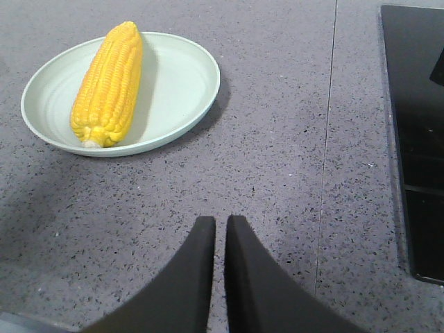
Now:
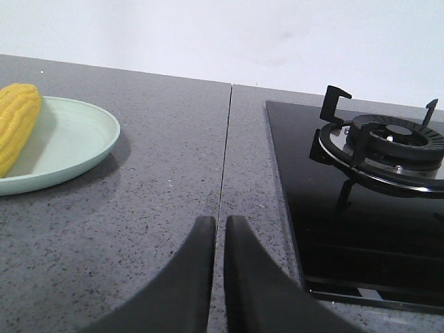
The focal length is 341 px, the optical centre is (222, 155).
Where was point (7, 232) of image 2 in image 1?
[137, 191]
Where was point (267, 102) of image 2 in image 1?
[383, 7]
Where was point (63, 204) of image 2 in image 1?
[177, 161]
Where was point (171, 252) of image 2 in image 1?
[278, 218]
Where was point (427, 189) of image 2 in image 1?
out of view
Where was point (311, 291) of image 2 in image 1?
[418, 275]
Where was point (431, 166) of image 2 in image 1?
out of view
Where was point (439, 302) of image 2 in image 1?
out of view
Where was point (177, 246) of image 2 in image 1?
[283, 213]
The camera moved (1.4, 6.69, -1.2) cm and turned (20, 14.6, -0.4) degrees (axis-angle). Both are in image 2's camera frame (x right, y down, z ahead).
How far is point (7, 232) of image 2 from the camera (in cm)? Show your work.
In image 1: (137, 191)
Lens distortion: small
Without the rotation = (137, 191) rotated by (-20, -14.6, 0.4) degrees = (18, 333)
Shift in y = 333 - 232 = 101 px
Pixels from centre = 333 - 155 = 178 px
Depth = (focal length * move down - pixels from centre * move ahead) / shift = (341 * 6.69 - 178 * (-1.2)) / 101 = (2281.29 - (-213.6)) / 101 = 2494.89 / 101 = 24.7 cm
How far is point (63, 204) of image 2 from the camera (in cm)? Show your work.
In image 1: (177, 161)
Lens distortion: small
Without the rotation = (177, 161) rotated by (-20, -14.6, 0.4) degrees = (75, 291)
Shift in y = 291 - 204 = 87 px
Pixels from centre = 291 - 155 = 136 px
Depth = (focal length * move down - pixels from centre * move ahead) / shift = (341 * 6.69 - 136 * (-1.2)) / 87 = (2281.29 - (-163.2)) / 87 = 2444.49 / 87 = 28.1 cm
